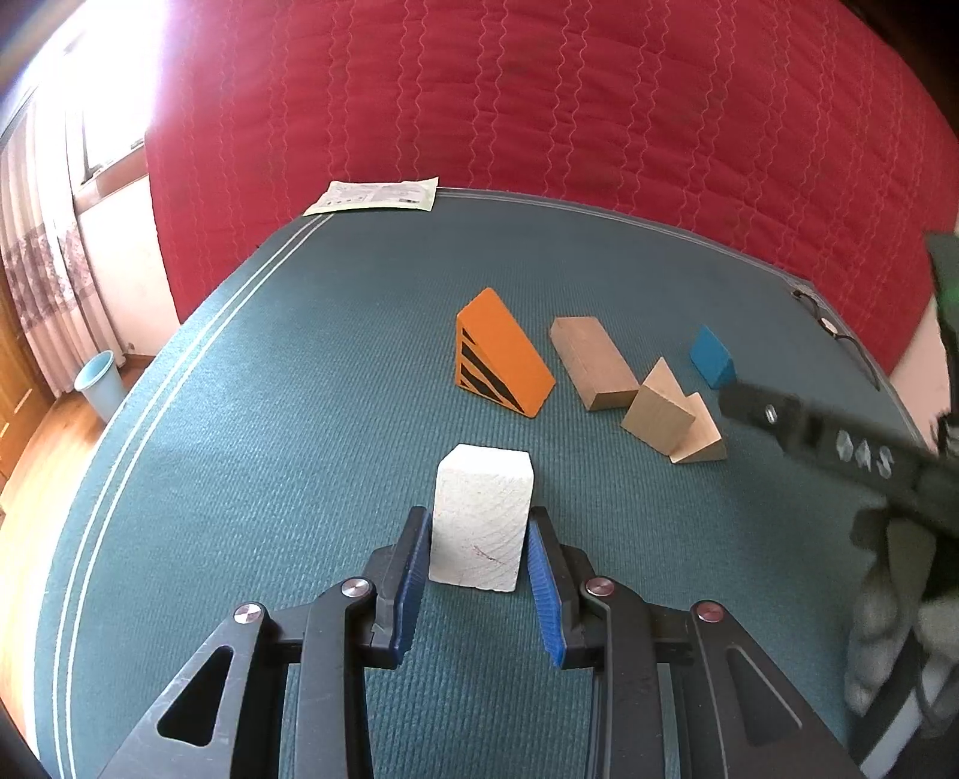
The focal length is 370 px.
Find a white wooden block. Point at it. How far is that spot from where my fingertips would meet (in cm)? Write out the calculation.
Where the fingertips would meet: pixel (480, 516), depth ≈ 13.1 cm
White wooden block: pixel (484, 488), depth ≈ 11.1 cm
Forward = object depth - fingertip depth = 11.1 - 13.1 = -2.0 cm
Right of the fingertips ≈ 0.1 cm
Down from the fingertips ≈ -1.4 cm
Total distance = √(forward² + right² + down²) = √((-2.0)² + 0.1² + (-1.4)²) = 2.4 cm
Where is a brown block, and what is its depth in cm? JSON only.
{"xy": [597, 369], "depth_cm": 17.3}
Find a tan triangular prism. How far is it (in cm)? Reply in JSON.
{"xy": [704, 444], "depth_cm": 14.8}
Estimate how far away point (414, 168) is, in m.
0.402
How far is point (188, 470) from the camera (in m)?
0.131
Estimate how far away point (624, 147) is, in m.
0.356
